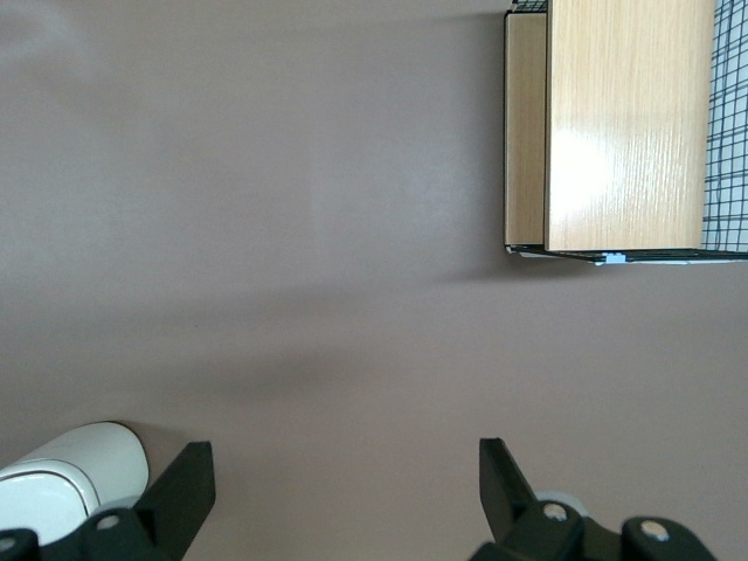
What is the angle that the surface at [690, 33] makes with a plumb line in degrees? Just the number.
89

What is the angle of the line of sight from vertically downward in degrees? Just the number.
6

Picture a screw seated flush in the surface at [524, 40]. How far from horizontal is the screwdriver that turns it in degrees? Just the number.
78

